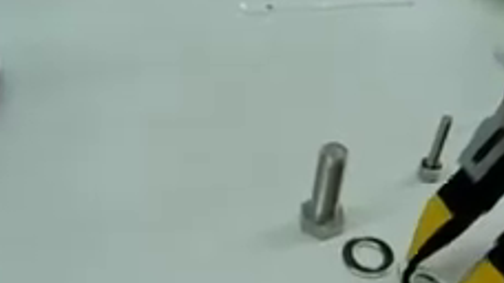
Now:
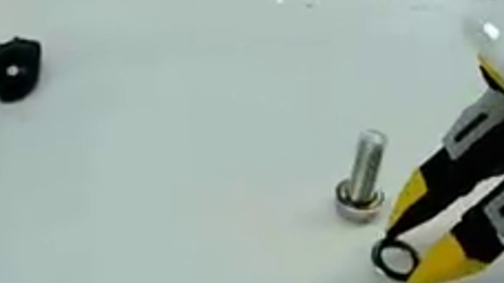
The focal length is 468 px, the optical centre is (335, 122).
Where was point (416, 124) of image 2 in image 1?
[386, 136]
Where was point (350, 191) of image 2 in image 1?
[314, 206]
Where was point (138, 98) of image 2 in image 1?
[99, 113]
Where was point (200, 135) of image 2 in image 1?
[162, 150]
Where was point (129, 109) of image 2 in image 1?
[90, 125]
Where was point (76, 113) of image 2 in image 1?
[37, 132]
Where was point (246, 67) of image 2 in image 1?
[210, 75]
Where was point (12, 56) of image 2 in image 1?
out of view
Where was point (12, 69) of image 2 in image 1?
out of view
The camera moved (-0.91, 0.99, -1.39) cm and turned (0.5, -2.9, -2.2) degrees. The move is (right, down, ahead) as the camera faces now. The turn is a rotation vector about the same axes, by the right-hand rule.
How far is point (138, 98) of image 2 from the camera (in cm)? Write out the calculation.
Match in image 1: (99, 113)
Lens distortion: too large to triangulate
Estimated depth ≈ 42.1 cm
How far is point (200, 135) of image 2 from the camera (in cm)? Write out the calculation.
Match in image 1: (162, 150)
Lens distortion: too large to triangulate
Estimated depth ≈ 39.1 cm
